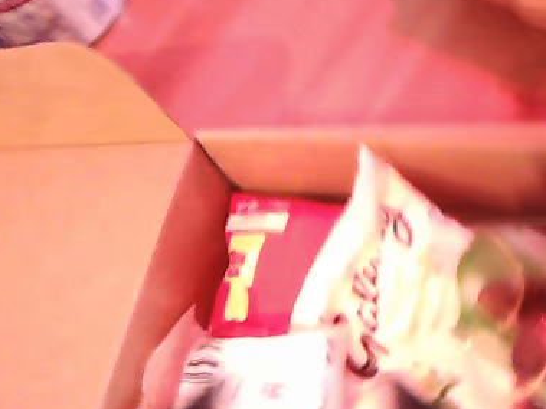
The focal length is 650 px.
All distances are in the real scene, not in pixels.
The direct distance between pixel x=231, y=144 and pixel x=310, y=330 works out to 0.099m.
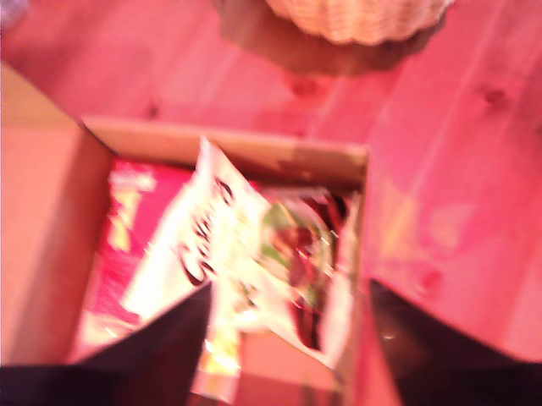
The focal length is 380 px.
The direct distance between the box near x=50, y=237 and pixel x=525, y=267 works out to 0.315m.
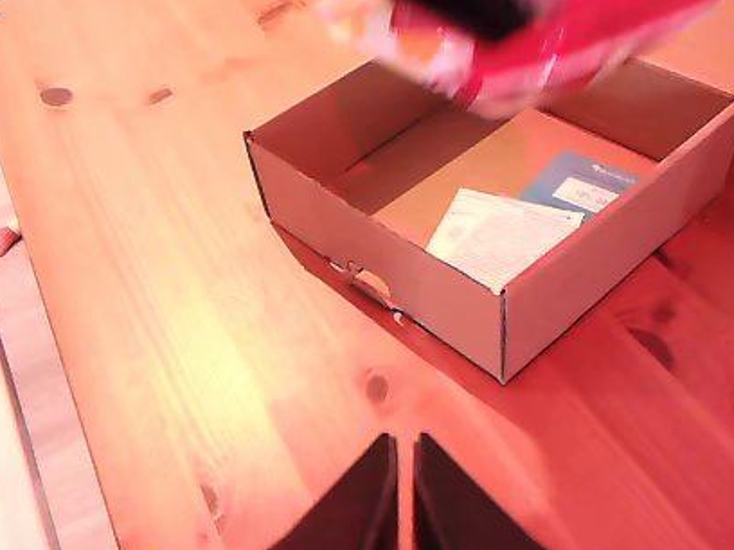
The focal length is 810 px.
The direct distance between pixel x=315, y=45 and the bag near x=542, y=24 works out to 0.370m.
